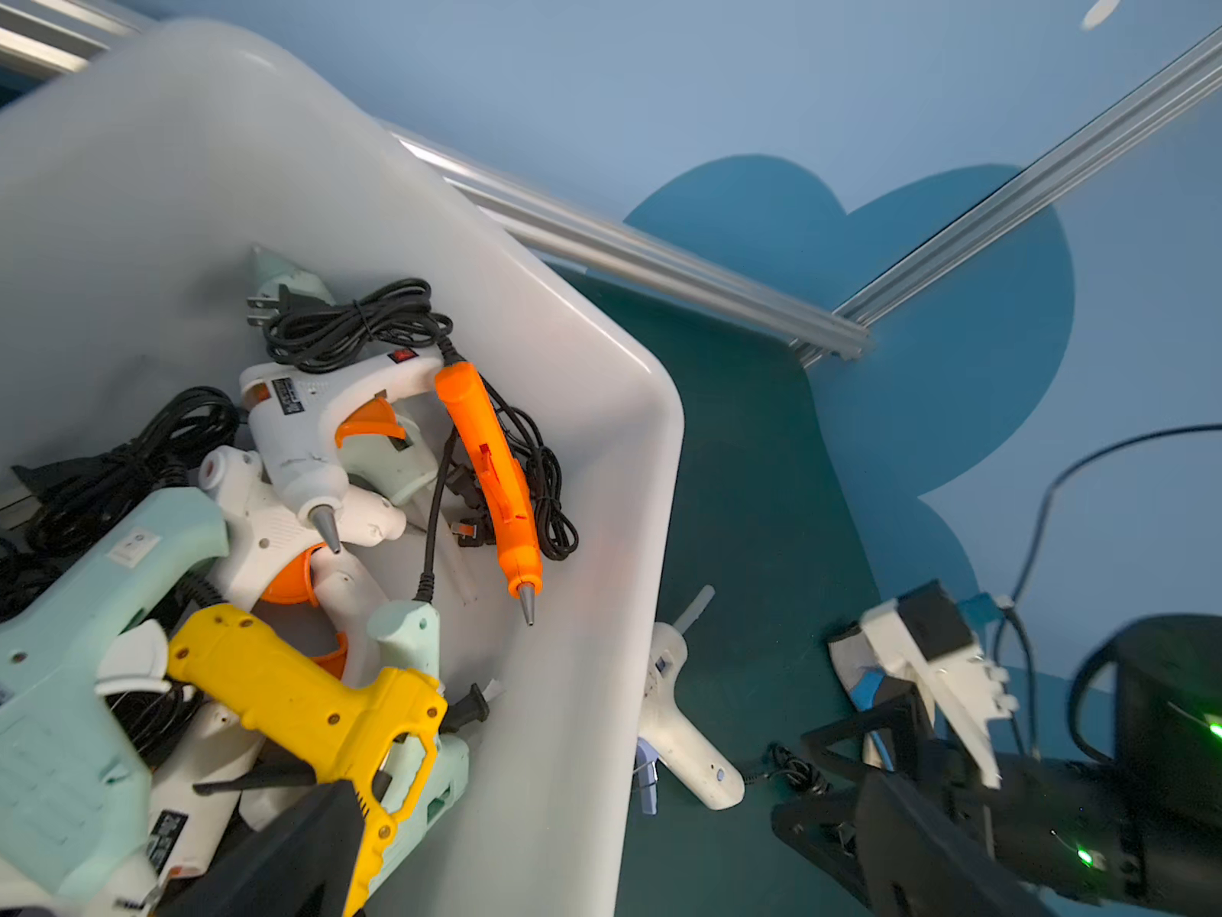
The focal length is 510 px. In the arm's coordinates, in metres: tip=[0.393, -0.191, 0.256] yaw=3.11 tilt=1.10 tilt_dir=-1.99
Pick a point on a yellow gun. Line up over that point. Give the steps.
Yellow gun: pixel (336, 724)
Spot straight below the gripper: (379, 791)
Error right in the image: about -0.021 m
Error up in the image: about 0.023 m
Image right, in the arm's axes = (cos(yaw), sin(yaw)) = (cos(3.11), sin(3.11)) = (-1.000, 0.032)
Image up, in the arm's axes = (-sin(yaw), cos(yaw)) = (-0.032, -1.000)
Move = error right * image right + error up * image up = -0.021 * (-1.000, 0.032) + 0.023 * (-0.032, -1.000) = (0.020, -0.024) m
New position = tip + move = (0.393, -0.191) + (0.020, -0.024) = (0.413, -0.215) m
Distance to move = sqrt(0.020^2 + (-0.024)^2) = 0.031 m
Lined up to begin with (within 0.02 m)? 0.031 >= 0.02, so no
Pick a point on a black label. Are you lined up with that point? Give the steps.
Black label: pixel (285, 390)
Spot straight below the gripper: (379, 791)
Error right in the image: about -0.075 m
Error up in the image: about 0.166 m
Image right, in the arm's axes = (cos(yaw), sin(yaw)) = (cos(3.11), sin(3.11)) = (-1.000, 0.032)
Image up, in the arm's axes = (-sin(yaw), cos(yaw)) = (-0.032, -1.000)
Move = error right * image right + error up * image up = -0.075 * (-1.000, 0.032) + 0.166 * (-0.032, -1.000) = (0.070, -0.168) m
New position = tip + move = (0.393, -0.191) + (0.070, -0.168) = (0.463, -0.359) m
Distance to move = sqrt(0.070^2 + (-0.168)^2) = 0.182 m
Lined up (within 0.02 m)? 0.182 >= 0.02, so no
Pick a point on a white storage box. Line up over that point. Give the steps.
White storage box: pixel (76, 227)
Spot straight below the gripper: (379, 791)
Error right in the image: about -0.153 m
Error up in the image: about 0.177 m
Image right, in the arm's axes = (cos(yaw), sin(yaw)) = (cos(3.11), sin(3.11)) = (-1.000, 0.032)
Image up, in the arm's axes = (-sin(yaw), cos(yaw)) = (-0.032, -1.000)
Move = error right * image right + error up * image up = -0.153 * (-1.000, 0.032) + 0.177 * (-0.032, -1.000) = (0.147, -0.182) m
New position = tip + move = (0.393, -0.191) + (0.147, -0.182) = (0.540, -0.373) m
Distance to move = sqrt(0.147^2 + (-0.182)^2) = 0.234 m
Lined up to begin with (within 0.02 m)? 0.234 >= 0.02, so no
